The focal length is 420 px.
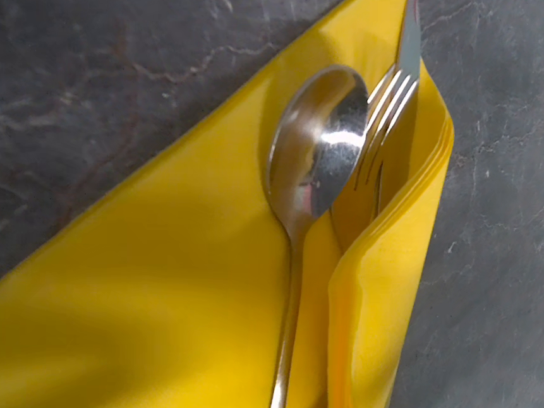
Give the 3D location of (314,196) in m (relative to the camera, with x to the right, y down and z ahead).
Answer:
(0.014, -0.002, 0.126)

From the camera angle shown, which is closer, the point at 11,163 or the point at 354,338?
the point at 11,163

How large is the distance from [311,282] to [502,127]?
157mm

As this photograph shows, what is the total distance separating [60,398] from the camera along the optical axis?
9.9 centimetres

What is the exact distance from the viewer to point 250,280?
127 mm

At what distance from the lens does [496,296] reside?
0.847ft

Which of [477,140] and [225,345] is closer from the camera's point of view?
[225,345]

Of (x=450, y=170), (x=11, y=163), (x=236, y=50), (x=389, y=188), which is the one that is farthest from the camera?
(x=450, y=170)

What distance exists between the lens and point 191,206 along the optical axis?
11.4cm

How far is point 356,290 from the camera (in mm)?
123

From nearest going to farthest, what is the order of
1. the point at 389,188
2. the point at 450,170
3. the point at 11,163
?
the point at 11,163 → the point at 389,188 → the point at 450,170

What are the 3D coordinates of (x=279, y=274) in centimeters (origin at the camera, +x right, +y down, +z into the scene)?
(0.3, 2.1, 13.4)

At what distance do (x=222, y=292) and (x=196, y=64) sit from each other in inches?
2.20

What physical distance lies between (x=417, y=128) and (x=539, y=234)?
21.0 centimetres

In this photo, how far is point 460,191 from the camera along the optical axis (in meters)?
0.204

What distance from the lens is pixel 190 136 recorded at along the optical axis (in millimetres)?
112

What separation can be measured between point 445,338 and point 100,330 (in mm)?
184

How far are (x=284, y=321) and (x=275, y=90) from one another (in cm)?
6.6

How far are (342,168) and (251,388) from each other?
70 millimetres

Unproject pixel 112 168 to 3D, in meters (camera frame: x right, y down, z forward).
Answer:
(-0.034, -0.007, 0.104)

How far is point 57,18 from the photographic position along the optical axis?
0.310ft

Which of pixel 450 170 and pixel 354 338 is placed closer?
pixel 354 338

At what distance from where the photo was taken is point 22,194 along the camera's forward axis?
0.310 feet
